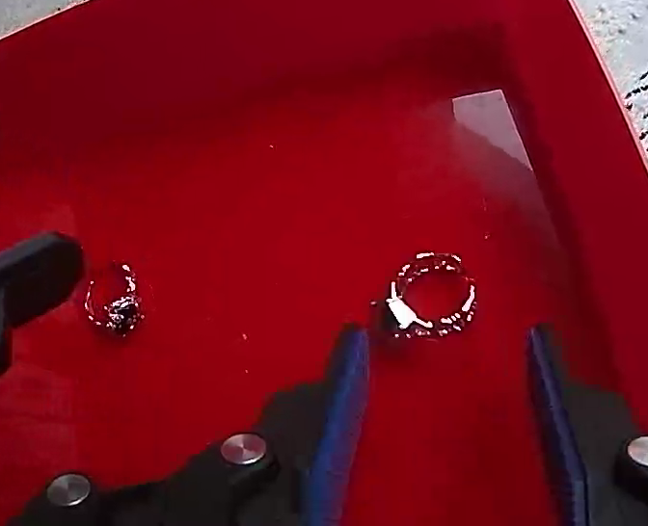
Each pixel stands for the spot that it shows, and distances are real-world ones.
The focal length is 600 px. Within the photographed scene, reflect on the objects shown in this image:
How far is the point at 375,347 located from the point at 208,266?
54 mm

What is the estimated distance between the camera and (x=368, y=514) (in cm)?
14.3

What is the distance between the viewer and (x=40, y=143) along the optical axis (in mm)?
192

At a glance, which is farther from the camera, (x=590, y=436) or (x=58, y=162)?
(x=58, y=162)

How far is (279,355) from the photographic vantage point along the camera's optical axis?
160 millimetres

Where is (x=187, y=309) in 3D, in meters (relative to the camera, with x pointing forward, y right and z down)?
(0.170, -0.040, 0.014)

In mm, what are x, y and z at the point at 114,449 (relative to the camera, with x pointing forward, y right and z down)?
(164, -64, 56)

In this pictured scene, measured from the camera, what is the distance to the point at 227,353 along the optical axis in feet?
0.537

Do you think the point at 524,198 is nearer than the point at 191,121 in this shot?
Yes

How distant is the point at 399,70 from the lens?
17.5cm

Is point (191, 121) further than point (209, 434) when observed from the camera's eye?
Yes

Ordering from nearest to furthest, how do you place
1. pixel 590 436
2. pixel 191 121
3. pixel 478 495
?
pixel 590 436 → pixel 478 495 → pixel 191 121

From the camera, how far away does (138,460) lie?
0.530ft

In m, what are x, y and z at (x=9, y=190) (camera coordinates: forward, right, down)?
(0.199, -0.119, -0.023)

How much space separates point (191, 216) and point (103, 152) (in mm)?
45

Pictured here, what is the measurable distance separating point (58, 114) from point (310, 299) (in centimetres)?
10.6

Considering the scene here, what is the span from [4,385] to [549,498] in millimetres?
171

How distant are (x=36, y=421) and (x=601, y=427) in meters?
0.166

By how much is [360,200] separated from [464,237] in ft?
0.102

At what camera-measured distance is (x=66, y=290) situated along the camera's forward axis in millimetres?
114

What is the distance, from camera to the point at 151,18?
155 millimetres

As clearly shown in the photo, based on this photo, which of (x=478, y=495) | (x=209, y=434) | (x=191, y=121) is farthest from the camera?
(x=191, y=121)

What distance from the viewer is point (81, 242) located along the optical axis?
0.609ft
